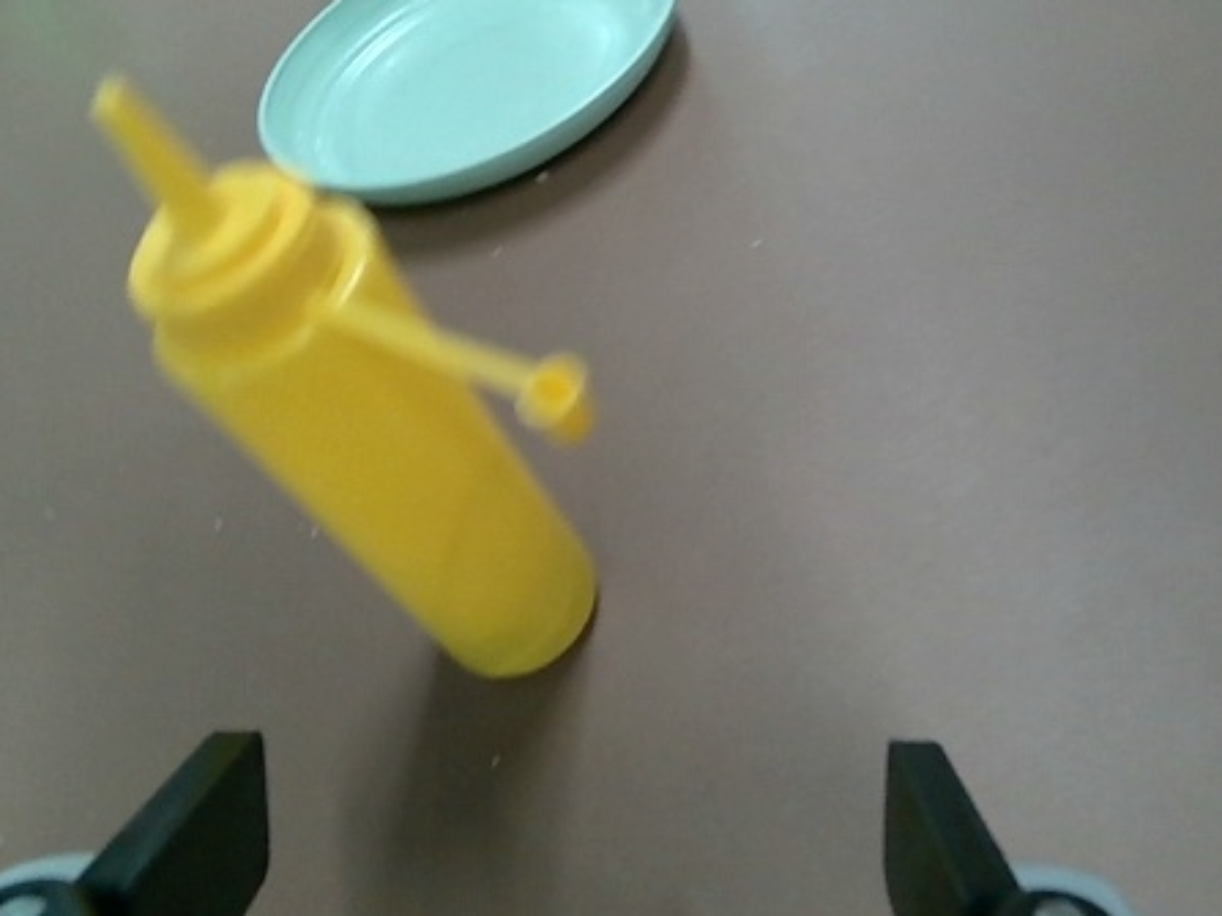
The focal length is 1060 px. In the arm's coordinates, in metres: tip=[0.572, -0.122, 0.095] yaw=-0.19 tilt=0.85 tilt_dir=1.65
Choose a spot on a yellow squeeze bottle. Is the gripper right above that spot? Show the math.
Yellow squeeze bottle: at (293, 329)
Spot straight below the gripper: (733, 909)
Offset right in the picture ≈ -0.045 m
Offset up in the picture ≈ 0.071 m
Picture right, in the arm's axes = (cos(yaw), sin(yaw)) = (cos(-0.19), sin(-0.19)) = (0.982, -0.189)
Picture up, in the arm's axes = (-sin(yaw), cos(yaw)) = (0.189, 0.982)
Move = offset right * picture right + offset up * picture up = -0.045 * (0.982, -0.189) + 0.071 * (0.189, 0.982) = (-0.031, 0.078) m
Target = tip + move = (0.572, -0.122) + (-0.031, 0.078) = (0.541, -0.044) m
Length of the move = sqrt((-0.031)^2 + 0.078^2) = 0.084 m
Lined up (within 0.02 m)? 0.084 >= 0.02, so no
